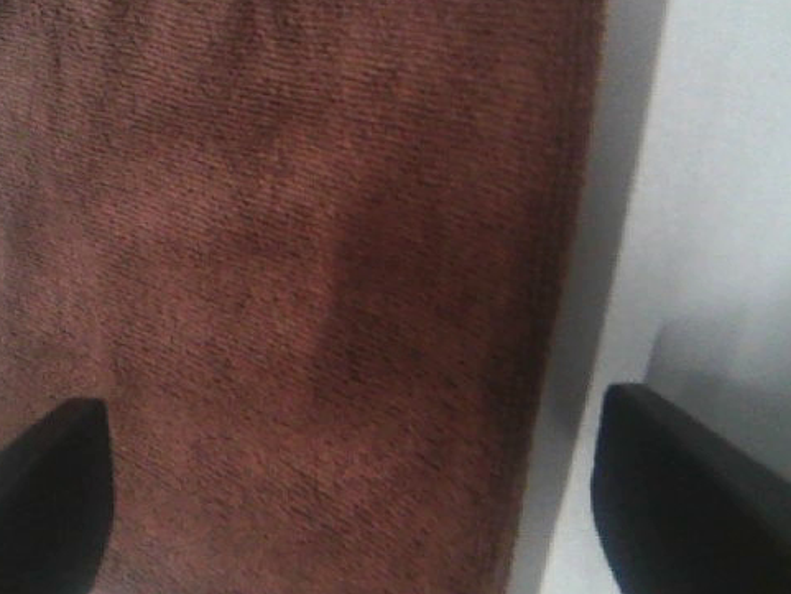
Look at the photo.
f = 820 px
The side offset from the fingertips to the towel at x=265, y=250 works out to 1.5 cm to the left.
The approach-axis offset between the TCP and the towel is 4.7 cm.
